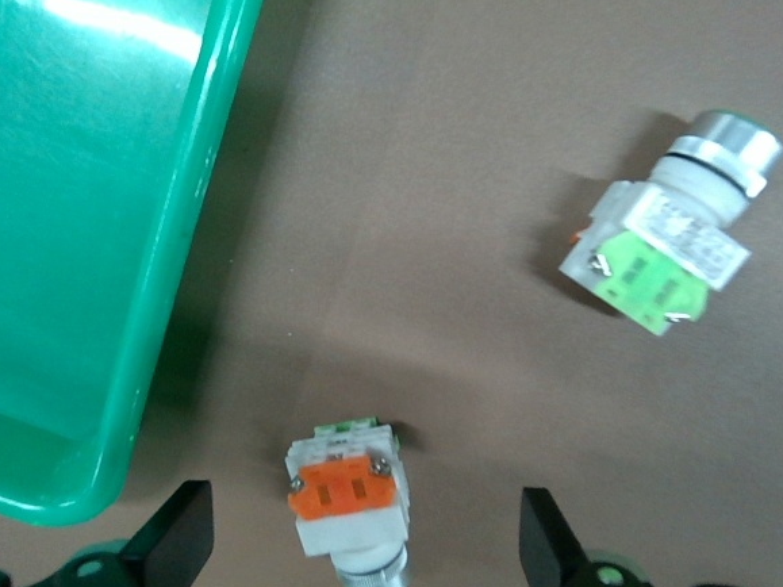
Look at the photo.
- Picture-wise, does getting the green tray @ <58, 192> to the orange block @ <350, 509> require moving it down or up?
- Down
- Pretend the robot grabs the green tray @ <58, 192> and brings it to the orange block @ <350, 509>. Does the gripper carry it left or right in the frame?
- Right
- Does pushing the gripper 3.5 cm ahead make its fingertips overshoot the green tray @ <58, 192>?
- Yes
